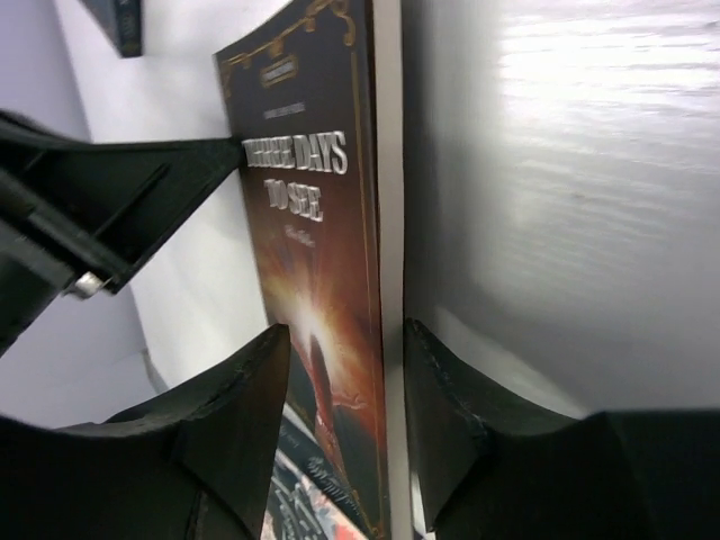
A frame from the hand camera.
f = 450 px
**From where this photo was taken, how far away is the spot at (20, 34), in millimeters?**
It's about 521 mm away.

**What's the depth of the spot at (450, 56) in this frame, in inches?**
Estimated at 4.9 in.

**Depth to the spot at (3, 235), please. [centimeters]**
18.3 cm or so.

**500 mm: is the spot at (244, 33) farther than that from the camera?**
No

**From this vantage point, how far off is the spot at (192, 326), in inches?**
The depth is 18.3 in.

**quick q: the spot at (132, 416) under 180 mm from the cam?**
Yes

